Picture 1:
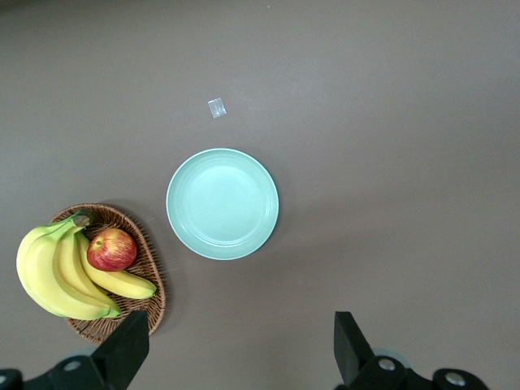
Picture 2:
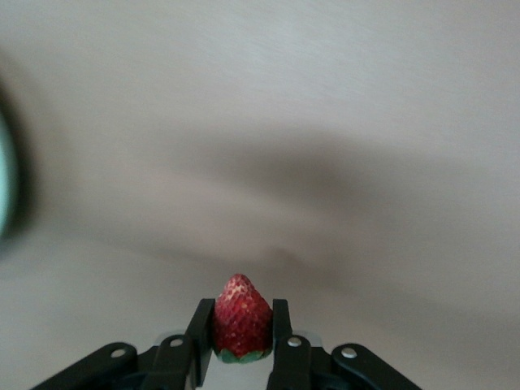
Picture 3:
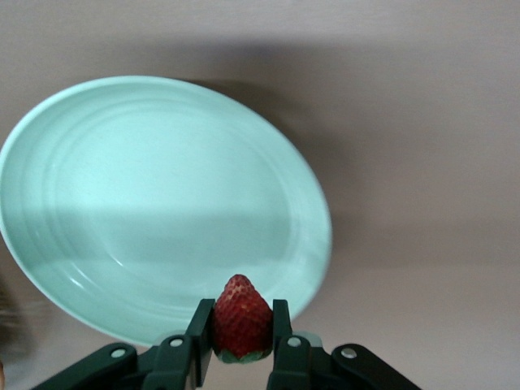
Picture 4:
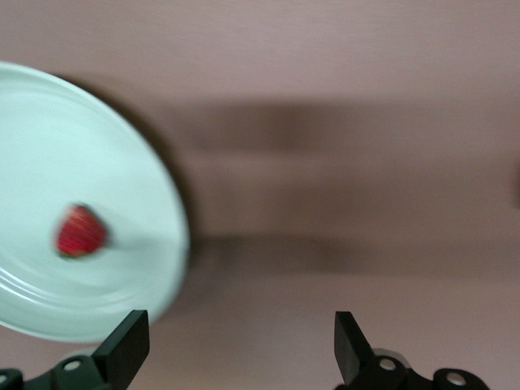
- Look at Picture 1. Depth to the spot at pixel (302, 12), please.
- 51.9 cm.
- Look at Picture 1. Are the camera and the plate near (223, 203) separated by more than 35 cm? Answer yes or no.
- Yes.
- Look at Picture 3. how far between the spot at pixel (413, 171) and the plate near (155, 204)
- 16.5 cm.
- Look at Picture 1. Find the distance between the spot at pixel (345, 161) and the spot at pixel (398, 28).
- 23.3 cm.
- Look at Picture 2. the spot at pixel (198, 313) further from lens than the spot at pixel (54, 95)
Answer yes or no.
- No.
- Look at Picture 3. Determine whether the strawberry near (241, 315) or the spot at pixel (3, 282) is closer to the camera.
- The strawberry near (241, 315).
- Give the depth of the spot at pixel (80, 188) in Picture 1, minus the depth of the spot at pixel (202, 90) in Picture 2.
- 39.0 cm.
